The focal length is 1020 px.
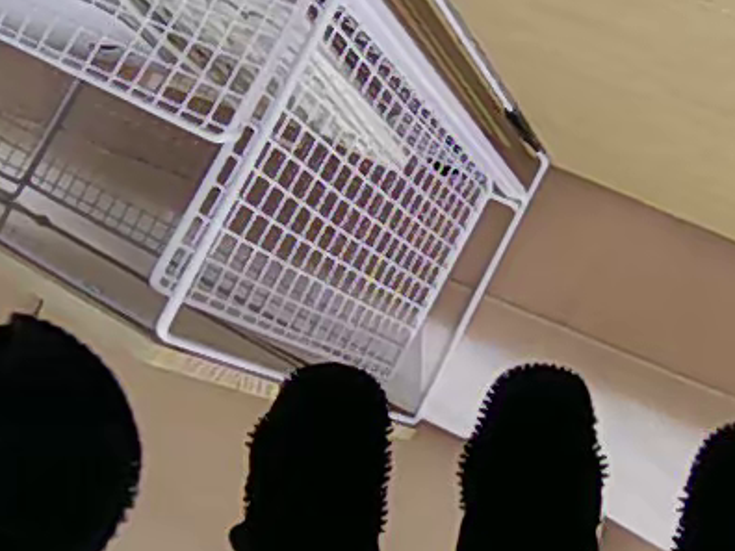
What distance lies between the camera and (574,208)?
0.58 metres

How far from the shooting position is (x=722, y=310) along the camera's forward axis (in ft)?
1.78

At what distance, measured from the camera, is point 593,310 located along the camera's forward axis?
0.57 m

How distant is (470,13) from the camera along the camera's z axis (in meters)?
0.38

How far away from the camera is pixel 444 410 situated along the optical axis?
0.58 meters

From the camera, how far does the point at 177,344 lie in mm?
373
